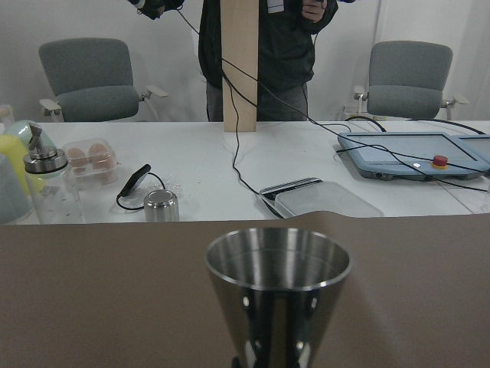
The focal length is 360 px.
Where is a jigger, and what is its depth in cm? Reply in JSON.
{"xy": [269, 303], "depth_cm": 15.9}
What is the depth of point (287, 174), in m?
0.807
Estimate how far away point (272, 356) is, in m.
0.172
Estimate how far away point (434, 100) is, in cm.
204.8
